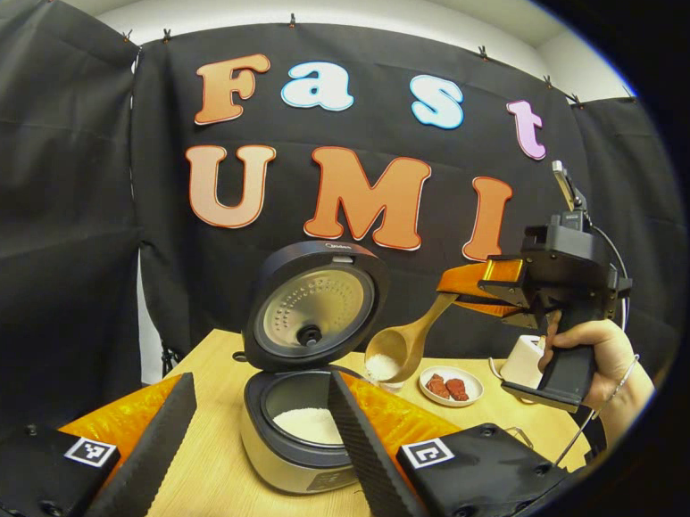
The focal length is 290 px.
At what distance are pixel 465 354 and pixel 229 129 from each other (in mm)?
1170

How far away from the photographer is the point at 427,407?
60.6 cm

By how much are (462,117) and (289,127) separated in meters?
0.590

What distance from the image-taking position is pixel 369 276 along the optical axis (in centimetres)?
43.4

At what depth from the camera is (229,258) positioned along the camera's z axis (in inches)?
34.61

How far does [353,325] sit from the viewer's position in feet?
1.651

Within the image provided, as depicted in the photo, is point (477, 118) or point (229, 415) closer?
point (229, 415)

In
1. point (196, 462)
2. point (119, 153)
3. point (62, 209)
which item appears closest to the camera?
point (196, 462)

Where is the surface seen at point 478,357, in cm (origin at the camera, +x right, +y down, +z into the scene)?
(51.3, 38.7, 90.3)

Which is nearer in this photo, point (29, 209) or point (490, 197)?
point (29, 209)

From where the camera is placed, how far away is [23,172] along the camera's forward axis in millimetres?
315

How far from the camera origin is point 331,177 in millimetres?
814

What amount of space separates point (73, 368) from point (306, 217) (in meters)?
0.920

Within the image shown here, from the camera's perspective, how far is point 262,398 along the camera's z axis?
37.7 cm

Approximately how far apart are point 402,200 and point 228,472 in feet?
2.811

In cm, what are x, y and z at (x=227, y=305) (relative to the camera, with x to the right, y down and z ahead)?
(-40.4, 18.9, 91.7)

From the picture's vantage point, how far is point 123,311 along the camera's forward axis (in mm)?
774

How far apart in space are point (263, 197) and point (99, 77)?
81.3cm

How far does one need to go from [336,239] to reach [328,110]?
1.516 feet

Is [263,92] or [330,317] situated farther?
[263,92]

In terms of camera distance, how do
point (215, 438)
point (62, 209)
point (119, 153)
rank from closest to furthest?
1. point (215, 438)
2. point (62, 209)
3. point (119, 153)

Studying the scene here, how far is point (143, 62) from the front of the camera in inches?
27.02

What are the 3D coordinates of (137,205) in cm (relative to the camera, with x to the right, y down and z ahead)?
(-73.1, -23.0, 80.8)
